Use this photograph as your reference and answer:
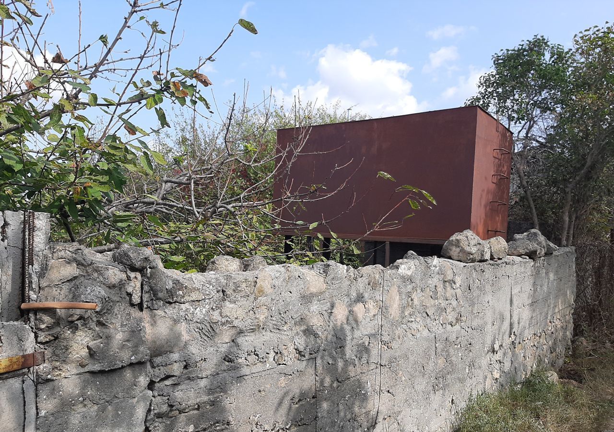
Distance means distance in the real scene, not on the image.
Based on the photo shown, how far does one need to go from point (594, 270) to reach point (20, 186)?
8.03 meters

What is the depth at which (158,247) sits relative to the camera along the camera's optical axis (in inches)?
126

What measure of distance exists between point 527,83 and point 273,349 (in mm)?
9662

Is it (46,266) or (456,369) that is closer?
(46,266)

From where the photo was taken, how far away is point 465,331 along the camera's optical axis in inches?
157

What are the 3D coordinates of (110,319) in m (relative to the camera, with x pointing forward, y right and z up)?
(1.75, -0.72, -0.38)

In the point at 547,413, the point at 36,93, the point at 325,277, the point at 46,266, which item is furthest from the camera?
the point at 547,413

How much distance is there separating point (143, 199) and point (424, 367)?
7.60ft

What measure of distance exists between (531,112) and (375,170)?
17.7 ft

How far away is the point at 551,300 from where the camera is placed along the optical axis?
603cm

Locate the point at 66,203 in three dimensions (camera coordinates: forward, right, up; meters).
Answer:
(2.11, -1.06, 0.05)

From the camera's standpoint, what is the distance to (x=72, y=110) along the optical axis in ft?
6.87

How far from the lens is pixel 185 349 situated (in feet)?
6.64

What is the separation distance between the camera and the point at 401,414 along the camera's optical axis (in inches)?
128

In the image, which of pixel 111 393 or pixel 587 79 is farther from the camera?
pixel 587 79

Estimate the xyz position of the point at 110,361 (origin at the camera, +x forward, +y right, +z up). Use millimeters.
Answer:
(1733, -717, -530)

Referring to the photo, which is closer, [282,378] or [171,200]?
[282,378]

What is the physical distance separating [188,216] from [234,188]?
263 cm

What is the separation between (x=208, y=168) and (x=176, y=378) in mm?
1890

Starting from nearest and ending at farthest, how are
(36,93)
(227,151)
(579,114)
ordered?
(36,93)
(227,151)
(579,114)

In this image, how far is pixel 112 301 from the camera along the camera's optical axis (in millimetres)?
1761

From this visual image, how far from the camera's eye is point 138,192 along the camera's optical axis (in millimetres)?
4332

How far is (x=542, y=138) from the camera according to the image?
9891 mm
